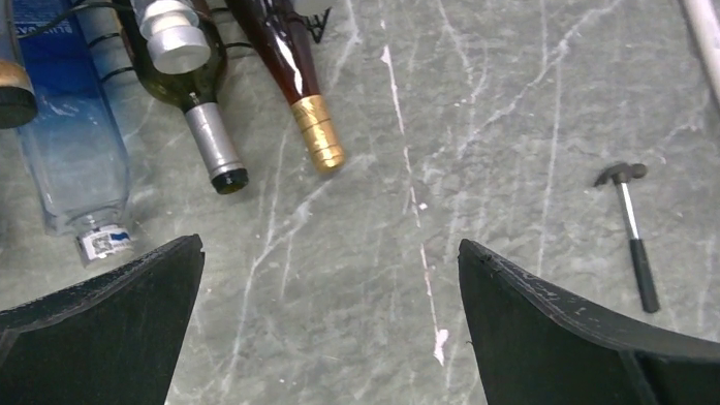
<question>Going left to right through the image, is the bottle at pixel (258,2) the first of the black cap at pixel (2,105) and the bottle at pixel (258,2) you would count?</question>
<answer>no</answer>
<question>Is nudging the black cap at pixel (2,105) to the right in the camera frame the way to close the gap between it and the gripper?</question>
<answer>yes</answer>
<question>Suppose the photo is turned upside down. Does the bottle at pixel (258,2) end up nearer the top than the black cap at pixel (2,105)?</question>
<answer>no</answer>
